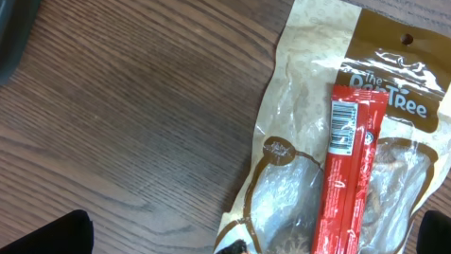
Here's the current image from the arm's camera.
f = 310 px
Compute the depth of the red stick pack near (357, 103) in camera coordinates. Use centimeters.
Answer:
18.7 cm
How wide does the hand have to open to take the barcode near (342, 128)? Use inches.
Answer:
0.6 in
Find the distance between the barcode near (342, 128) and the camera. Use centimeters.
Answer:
18.9 cm
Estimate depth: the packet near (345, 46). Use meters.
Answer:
0.197 m
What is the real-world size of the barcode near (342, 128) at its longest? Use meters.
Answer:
0.032 m
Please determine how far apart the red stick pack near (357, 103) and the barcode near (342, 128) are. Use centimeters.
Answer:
1.7 cm
